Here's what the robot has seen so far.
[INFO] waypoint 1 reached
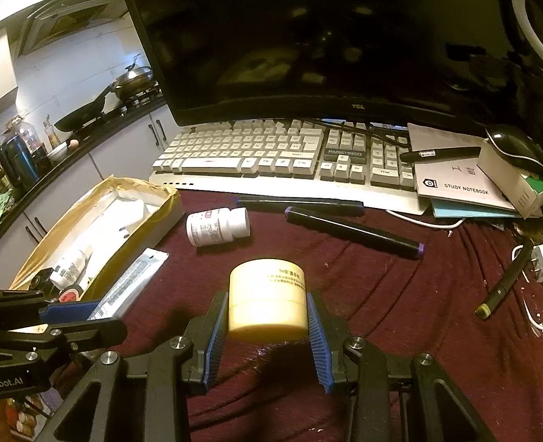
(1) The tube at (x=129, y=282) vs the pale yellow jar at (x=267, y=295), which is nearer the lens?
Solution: The pale yellow jar.
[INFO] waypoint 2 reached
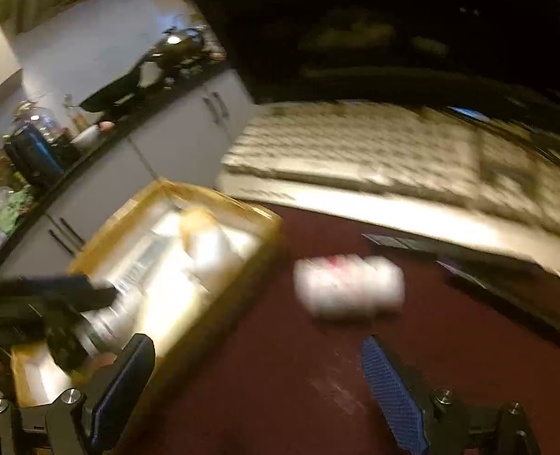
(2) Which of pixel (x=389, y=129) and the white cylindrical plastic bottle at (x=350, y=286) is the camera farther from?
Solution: Pixel (x=389, y=129).
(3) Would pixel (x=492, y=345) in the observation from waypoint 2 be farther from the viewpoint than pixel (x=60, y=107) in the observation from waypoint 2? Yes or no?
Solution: No.
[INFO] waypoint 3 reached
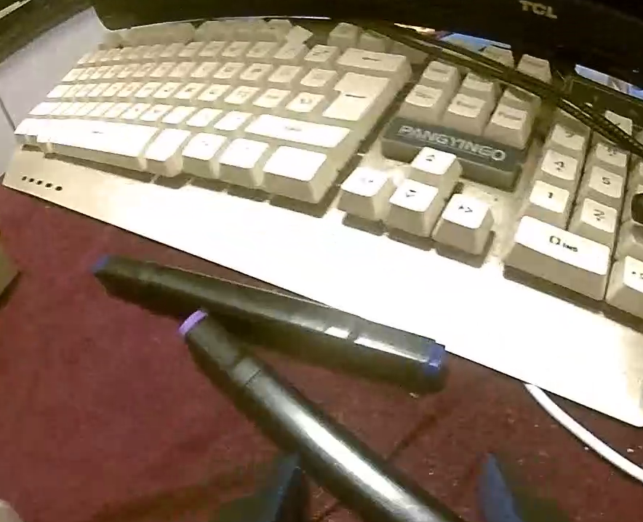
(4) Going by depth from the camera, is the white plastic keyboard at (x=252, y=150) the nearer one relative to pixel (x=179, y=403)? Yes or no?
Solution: No.
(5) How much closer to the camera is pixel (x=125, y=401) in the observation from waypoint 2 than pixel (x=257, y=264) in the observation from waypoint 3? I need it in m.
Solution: 0.101 m.
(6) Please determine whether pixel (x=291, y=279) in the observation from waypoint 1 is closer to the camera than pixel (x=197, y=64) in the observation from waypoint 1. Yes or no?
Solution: Yes.
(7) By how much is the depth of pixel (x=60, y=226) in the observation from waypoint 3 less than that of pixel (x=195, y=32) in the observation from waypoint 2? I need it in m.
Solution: 0.879 m.
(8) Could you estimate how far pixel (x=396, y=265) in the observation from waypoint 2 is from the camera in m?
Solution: Around 0.201 m.
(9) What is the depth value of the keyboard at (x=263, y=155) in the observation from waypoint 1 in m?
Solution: Around 0.322 m.
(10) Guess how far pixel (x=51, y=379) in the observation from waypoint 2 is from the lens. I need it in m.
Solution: Around 0.202 m.
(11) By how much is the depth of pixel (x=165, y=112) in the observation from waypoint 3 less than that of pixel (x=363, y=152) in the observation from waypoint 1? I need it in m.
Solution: 0.072 m.
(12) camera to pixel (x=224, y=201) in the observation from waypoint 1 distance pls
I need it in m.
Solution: Around 0.300 m.
